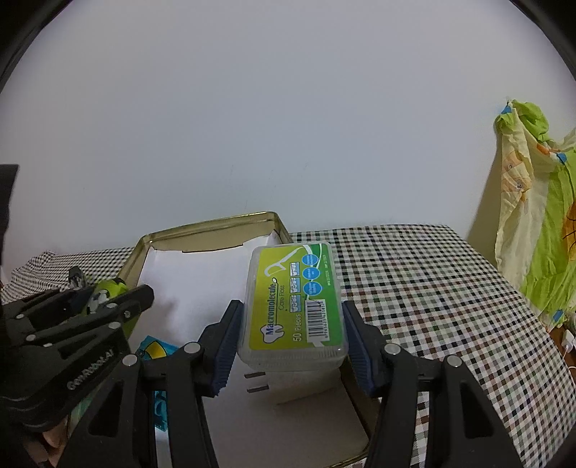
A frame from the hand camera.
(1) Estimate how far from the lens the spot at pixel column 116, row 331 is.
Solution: 7.7 cm
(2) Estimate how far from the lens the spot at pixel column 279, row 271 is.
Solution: 12.2 cm
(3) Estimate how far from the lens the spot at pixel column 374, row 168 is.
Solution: 30.4 cm
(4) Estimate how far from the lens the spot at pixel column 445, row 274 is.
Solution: 23.3 cm
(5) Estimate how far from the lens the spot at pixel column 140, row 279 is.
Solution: 22.6 cm
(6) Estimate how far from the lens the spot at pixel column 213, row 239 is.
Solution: 29.0 cm
